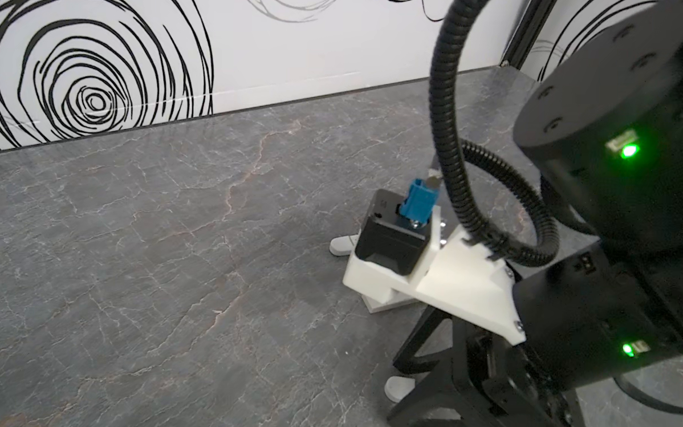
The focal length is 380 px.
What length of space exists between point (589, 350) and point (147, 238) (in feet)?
1.06

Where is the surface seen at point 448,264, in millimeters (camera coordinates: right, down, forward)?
(53, 26, 207)

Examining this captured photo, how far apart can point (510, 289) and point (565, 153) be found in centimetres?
8.9

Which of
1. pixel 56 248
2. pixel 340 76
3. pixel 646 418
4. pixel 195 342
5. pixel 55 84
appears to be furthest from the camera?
pixel 340 76

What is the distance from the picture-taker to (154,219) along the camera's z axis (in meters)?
0.34

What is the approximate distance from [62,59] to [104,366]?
33.0 cm

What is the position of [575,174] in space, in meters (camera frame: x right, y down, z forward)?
(0.081, -0.011, 0.152)

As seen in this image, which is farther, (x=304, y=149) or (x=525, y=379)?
(x=304, y=149)

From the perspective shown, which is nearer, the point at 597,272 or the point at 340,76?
the point at 597,272

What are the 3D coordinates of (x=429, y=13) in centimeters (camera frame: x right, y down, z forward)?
(13.3, -29.4, 69.0)

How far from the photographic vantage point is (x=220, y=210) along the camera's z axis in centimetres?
37.3

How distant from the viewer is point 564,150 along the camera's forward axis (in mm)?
149

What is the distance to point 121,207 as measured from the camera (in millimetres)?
346

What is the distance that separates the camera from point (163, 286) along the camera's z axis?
0.967ft

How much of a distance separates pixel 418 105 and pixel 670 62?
0.50 meters

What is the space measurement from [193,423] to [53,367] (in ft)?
0.35

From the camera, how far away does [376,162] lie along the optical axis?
19.39 inches

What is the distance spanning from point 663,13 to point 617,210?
61 mm

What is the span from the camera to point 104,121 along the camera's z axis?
0.45 meters

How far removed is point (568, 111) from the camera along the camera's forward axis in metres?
0.16

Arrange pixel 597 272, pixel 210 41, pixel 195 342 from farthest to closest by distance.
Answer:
pixel 210 41
pixel 195 342
pixel 597 272

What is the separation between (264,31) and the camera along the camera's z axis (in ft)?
1.73

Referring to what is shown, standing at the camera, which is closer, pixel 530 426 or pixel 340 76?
pixel 530 426
